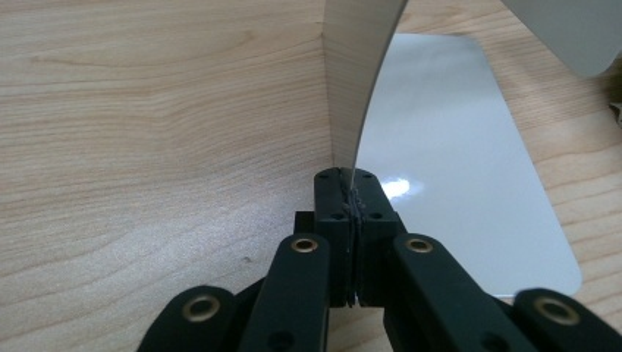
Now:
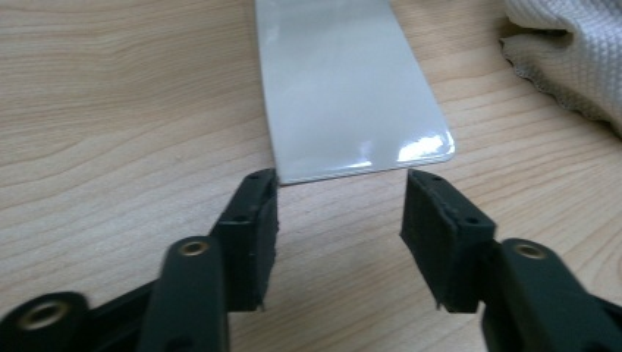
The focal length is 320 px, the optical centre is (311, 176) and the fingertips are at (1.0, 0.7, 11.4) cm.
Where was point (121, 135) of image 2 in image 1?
[177, 225]
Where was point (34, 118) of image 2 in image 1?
[74, 200]
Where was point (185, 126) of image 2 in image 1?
[252, 215]
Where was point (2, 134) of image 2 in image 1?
[35, 222]
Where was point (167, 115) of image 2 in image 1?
[230, 199]
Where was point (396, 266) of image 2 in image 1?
out of view
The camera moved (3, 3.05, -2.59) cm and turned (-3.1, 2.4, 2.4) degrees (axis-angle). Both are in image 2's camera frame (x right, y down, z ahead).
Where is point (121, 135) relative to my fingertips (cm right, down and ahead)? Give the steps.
Match in image 1: (177, 225)
Lens distortion: small
Corrected for the turn = (177, 225) rotated by (3.1, -2.4, -2.4) degrees = (164, 214)
Disparity in y = 214 - 135 = 79 px
Pixels from centre = 214 - 176 = 38 px
Depth = (focal length * move down - pixels from centre * move ahead) / disparity = (320 * 3.05 - 38 * (-2.59)) / 79 = (976 - (-98.42)) / 79 = 1074.42 / 79 = 13.6 cm
Right of the camera = (x - centre x) * depth / focal length = (121 - 311) * 13.6 / 320 = -8.1 cm
Down from the camera = (y - centre y) * depth / focal length = (135 - 176) * 13.6 / 320 = -1.7 cm
Offset = (right, down, depth) - fingertips = (-8.1, -1.7, 13.6) - (1.0, 0.7, 11.4) = (-9.1, -2.4, 2.2) cm
Would closing now pinch that exact spot? no
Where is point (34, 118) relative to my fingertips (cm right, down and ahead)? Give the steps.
Match in image 1: (74, 200)
Lens distortion: small
Corrected for the turn = (74, 200) rotated by (3.1, -2.4, -2.4) degrees = (54, 194)
Disparity in y = 194 - 118 = 76 px
Pixels from centre = 194 - 176 = 18 px
Depth = (focal length * move down - pixels from centre * move ahead) / disparity = (320 * 3.05 - 18 * (-2.59)) / 76 = (976 - (-46.62)) / 76 = 1022.62 / 76 = 13.5 cm
Right of the camera: about -11.9 cm
Down from the camera: about -2.5 cm
Offset = (right, down, depth) - fingertips = (-11.9, -2.5, 13.5) - (1.0, 0.7, 11.4) = (-12.9, -3.2, 2.1) cm
Would closing now pinch that exact spot? no
